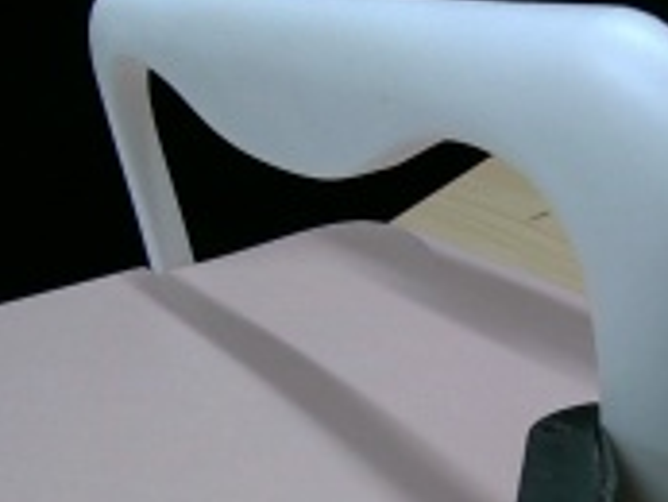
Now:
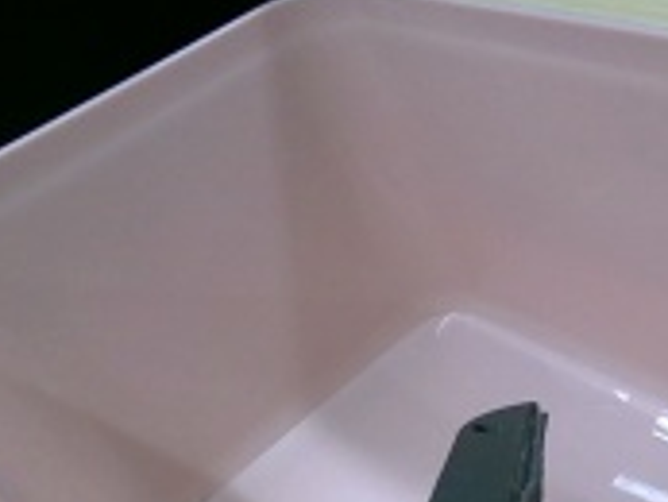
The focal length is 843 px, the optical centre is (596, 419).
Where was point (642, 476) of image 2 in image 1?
out of view
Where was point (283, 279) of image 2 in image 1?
out of view
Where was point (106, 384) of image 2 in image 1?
out of view
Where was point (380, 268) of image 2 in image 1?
hidden
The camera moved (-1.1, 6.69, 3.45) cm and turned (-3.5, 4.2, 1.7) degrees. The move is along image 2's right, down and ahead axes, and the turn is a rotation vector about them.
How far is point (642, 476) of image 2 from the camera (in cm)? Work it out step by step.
In image 1: out of view, so can't triangulate
Depth ≈ 26.0 cm
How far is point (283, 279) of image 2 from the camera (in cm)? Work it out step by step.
In image 1: out of view, so can't triangulate
Depth ≈ 28.0 cm
